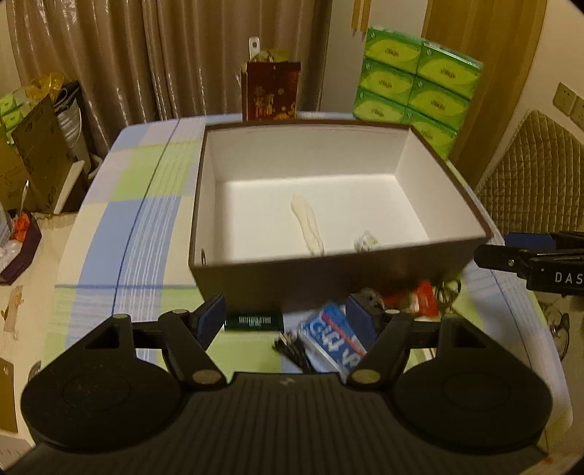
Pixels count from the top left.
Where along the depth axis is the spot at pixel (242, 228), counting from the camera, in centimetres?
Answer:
40.2 centimetres
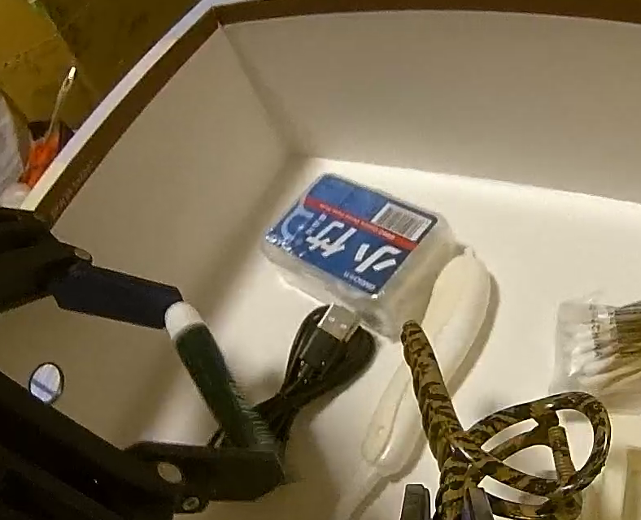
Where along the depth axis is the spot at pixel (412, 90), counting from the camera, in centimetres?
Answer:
28.7 centimetres
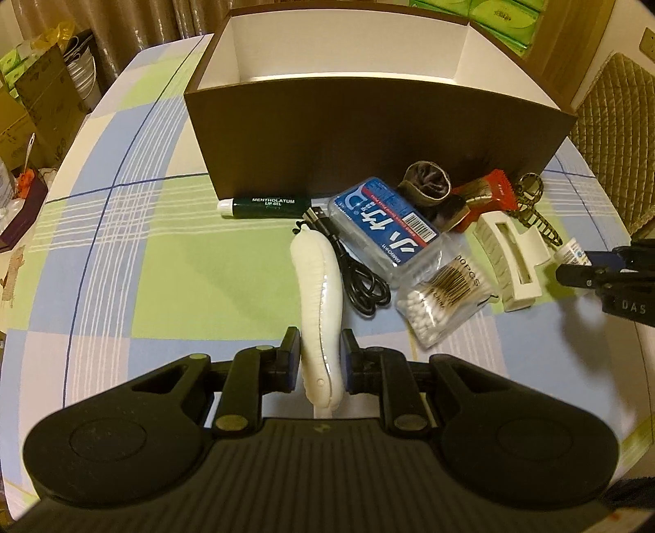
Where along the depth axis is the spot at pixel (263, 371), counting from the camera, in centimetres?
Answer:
9.7 centimetres
